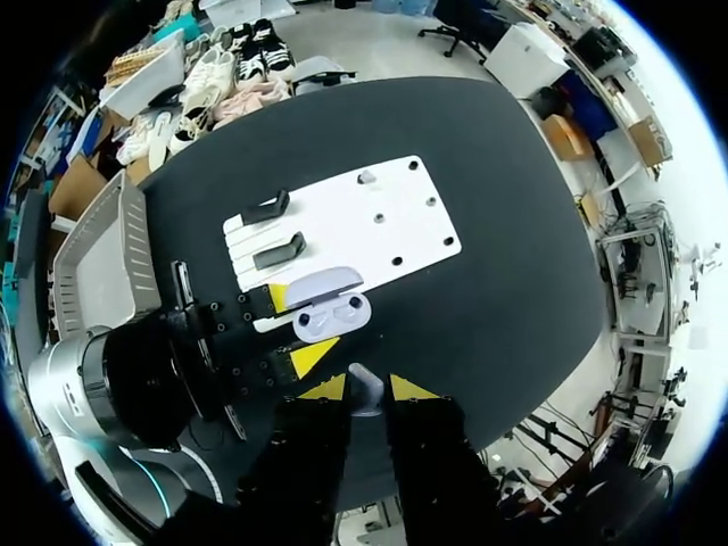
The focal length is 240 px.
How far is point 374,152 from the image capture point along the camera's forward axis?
0.32 metres

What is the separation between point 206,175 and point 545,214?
0.60 meters

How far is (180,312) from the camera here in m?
0.12

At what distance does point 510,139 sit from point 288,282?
1.615ft

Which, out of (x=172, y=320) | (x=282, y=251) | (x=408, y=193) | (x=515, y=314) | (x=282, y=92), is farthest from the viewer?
(x=282, y=92)

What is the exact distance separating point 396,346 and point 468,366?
0.12 m

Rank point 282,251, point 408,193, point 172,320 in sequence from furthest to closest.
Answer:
point 408,193, point 282,251, point 172,320

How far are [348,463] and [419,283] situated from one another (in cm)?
29.5

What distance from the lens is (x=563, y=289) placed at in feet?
1.19

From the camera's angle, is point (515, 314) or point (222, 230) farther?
point (515, 314)

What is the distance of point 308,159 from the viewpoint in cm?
30.5

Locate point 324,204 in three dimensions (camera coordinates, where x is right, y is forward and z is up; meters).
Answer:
(-0.058, 0.297, 0.107)

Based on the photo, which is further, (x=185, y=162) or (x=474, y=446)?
(x=474, y=446)

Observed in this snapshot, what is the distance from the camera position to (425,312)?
12.51 inches

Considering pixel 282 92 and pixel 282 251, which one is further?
pixel 282 92

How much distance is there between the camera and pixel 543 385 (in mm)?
350

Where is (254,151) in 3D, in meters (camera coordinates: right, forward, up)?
(-0.175, 0.295, 0.204)

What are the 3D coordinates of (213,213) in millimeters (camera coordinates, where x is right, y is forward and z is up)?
(-226, 284, 105)

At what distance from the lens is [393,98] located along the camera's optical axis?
1.076ft

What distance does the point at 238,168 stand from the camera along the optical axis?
0.29 meters

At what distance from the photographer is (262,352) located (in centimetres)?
28.7

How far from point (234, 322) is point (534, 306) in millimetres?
430

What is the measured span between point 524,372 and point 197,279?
1.805 ft
